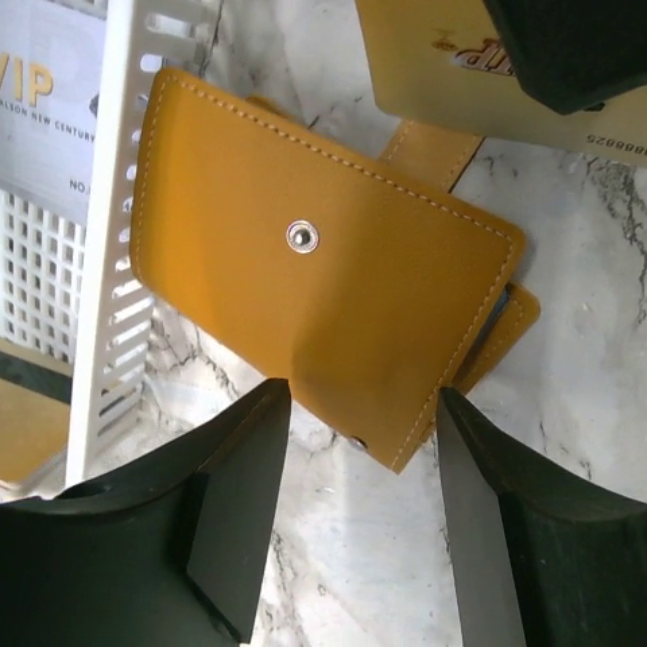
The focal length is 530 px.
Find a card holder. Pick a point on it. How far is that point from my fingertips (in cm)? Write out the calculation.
Where the fingertips would meet: at (355, 396), depth ≈ 14.9 cm
Card holder: at (337, 270), depth ≈ 14.0 cm
Ahead = object depth - fingertip depth = 14.0 - 14.9 = -0.9 cm
Right of the fingertips ≈ -0.4 cm
Down from the fingertips ≈ -3.5 cm
Total distance = √(ahead² + right² + down²) = √((-0.9)² + (-0.4)² + (-3.5)²) = 3.6 cm
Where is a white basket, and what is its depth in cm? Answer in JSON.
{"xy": [43, 282], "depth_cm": 20.7}
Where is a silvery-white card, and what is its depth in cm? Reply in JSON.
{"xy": [22, 61], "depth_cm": 15.8}
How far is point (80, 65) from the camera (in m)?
0.153
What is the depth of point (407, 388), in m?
0.148
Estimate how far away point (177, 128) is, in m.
0.138
